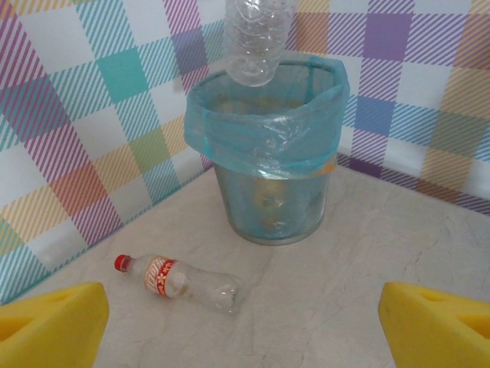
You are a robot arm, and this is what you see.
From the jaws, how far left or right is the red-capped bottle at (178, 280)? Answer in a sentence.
With respect to the gripper tips, the lateral displacement of the red-capped bottle at (178, 280) is 10.4 centimeters left.

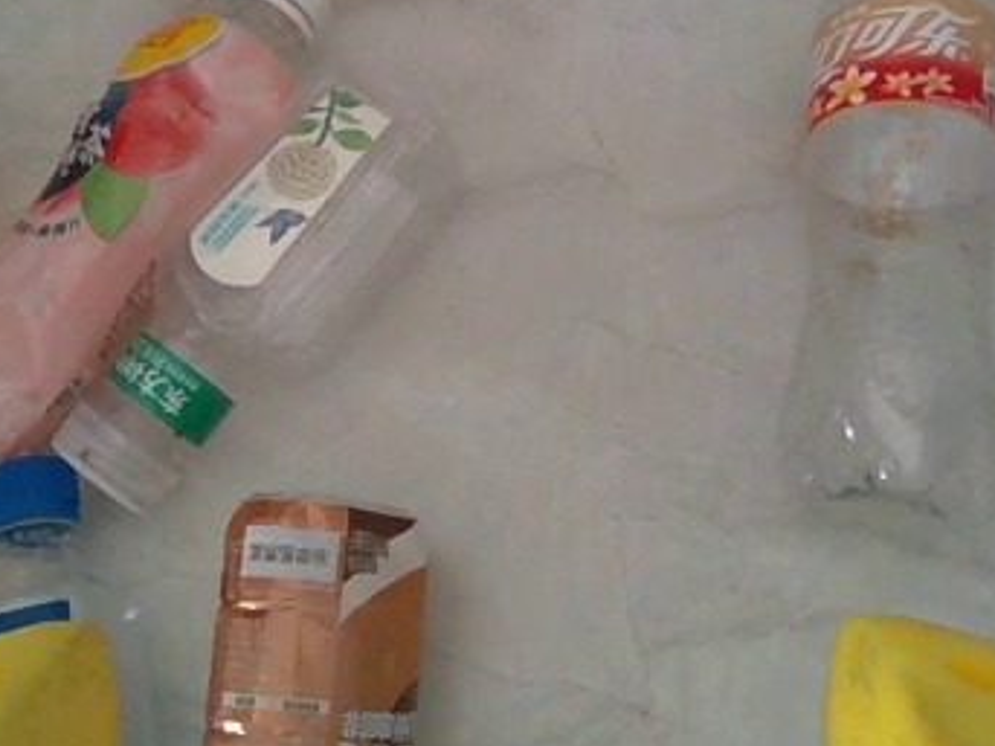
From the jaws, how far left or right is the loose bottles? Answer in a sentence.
With respect to the gripper tips, the lateral displacement of the loose bottles is 13.2 centimeters right.

